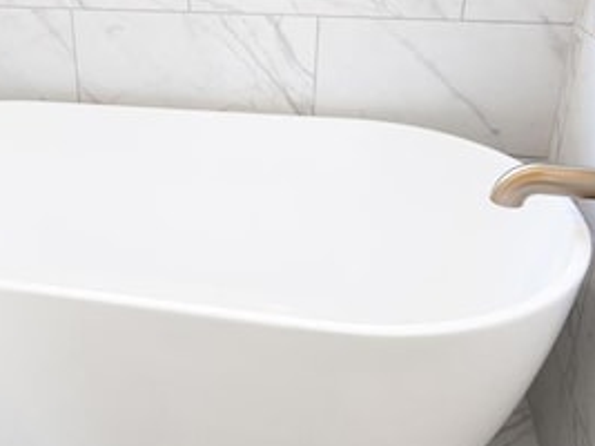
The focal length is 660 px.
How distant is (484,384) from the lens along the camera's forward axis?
3.13ft

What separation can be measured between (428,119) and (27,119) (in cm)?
96

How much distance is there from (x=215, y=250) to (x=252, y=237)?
0.32ft

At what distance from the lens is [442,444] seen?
103cm

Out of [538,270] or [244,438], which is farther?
[538,270]

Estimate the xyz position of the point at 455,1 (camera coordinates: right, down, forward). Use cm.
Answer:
(33, -47, 142)

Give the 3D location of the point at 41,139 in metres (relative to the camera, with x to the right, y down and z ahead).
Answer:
(-0.64, -0.21, 1.55)

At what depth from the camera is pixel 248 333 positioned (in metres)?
0.86

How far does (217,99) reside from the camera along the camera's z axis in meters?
1.58

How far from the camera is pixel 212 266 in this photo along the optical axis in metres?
1.62

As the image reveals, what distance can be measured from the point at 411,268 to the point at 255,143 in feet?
1.44

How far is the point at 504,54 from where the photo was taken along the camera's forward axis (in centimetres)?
147

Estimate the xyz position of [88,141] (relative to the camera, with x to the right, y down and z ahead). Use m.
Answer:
(-0.51, -0.20, 1.55)

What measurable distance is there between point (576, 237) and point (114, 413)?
0.74 meters

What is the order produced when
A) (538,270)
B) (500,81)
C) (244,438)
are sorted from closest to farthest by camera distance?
(244,438), (538,270), (500,81)

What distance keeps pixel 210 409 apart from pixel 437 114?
890mm

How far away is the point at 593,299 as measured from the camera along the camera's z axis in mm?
1282

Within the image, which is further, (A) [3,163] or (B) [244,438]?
(A) [3,163]

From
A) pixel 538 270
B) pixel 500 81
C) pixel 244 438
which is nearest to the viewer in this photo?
pixel 244 438

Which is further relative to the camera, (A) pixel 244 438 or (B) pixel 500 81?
(B) pixel 500 81

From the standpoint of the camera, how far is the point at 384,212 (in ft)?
4.99

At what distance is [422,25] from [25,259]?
43.2 inches

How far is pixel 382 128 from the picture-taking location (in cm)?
149
